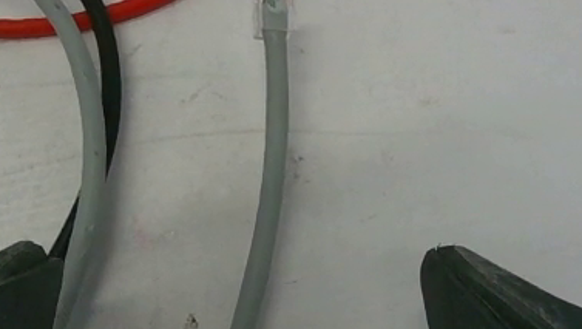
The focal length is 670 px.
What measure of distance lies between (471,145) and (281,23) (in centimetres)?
7.3

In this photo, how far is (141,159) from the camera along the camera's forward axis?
0.201 meters

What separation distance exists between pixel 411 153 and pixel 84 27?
11.5 centimetres

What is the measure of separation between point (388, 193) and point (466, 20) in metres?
0.078

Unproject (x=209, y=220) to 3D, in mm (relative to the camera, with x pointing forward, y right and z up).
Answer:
(195, -24, -16)

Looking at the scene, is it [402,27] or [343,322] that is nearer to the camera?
[343,322]

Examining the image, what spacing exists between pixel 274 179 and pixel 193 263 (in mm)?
34

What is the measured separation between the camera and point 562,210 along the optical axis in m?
0.210

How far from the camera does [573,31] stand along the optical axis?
0.246 m

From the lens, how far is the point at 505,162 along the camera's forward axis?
0.216 meters

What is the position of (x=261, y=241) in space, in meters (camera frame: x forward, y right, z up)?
(0.190, -0.009, -0.022)

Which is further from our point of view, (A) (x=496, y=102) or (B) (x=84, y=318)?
(A) (x=496, y=102)

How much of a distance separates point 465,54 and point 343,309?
0.102 meters

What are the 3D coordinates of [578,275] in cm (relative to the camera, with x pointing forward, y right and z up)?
(20.0, 8.4, -3.3)

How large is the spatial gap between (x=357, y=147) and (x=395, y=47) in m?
0.044

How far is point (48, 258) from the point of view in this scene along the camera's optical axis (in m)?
0.142

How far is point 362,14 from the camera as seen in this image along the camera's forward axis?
0.783ft

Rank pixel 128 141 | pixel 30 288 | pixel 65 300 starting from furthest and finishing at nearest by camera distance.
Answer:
pixel 128 141
pixel 65 300
pixel 30 288

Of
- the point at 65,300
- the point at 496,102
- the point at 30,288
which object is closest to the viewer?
the point at 30,288

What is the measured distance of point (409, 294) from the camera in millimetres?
192

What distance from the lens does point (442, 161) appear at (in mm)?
214

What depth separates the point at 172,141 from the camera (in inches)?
8.10

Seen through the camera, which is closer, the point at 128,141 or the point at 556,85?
the point at 128,141
